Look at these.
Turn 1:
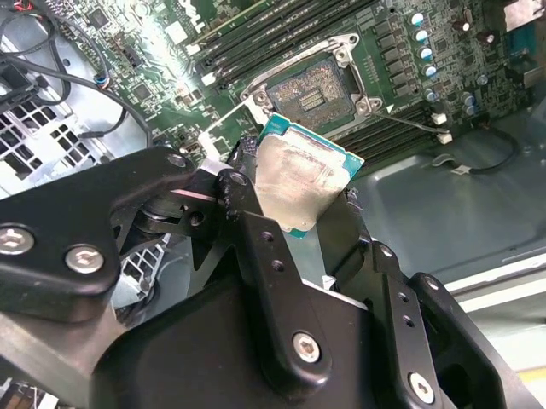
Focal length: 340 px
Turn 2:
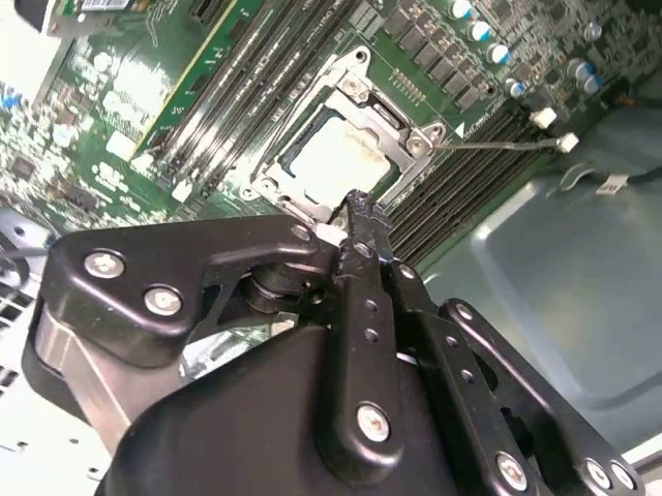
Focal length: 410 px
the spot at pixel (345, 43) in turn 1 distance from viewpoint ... 10.0 inches.
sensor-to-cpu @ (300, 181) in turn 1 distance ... 5.8 inches.
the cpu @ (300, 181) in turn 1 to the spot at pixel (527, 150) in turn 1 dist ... 8.1 inches.
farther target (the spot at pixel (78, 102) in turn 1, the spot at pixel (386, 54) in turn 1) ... The spot at pixel (78, 102) in turn 1.
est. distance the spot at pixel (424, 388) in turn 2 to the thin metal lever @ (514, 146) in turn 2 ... 6.9 inches.
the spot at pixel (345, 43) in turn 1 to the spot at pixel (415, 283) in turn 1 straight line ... 8.1 inches.
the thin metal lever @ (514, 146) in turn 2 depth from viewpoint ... 8.6 inches.
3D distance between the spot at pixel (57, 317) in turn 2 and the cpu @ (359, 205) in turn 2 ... 4.4 inches.
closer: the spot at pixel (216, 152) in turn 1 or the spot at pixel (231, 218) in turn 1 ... The spot at pixel (231, 218) in turn 1.
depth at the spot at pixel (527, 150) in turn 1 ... 9.7 inches.
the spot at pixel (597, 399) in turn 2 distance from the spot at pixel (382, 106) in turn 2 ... 6.1 inches.
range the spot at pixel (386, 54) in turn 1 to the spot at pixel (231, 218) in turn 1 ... 8.7 inches.
